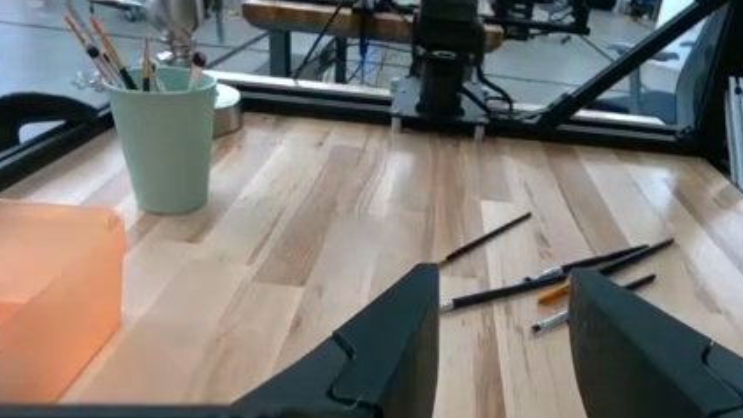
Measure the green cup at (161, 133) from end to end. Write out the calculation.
Actual size ≈ 12.5 cm
Endpoints: (161, 67), (161, 213)
Apparent size = 213 - 67 = 146 px
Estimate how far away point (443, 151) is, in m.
0.694
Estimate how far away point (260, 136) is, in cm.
67.8
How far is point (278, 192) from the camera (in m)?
0.542
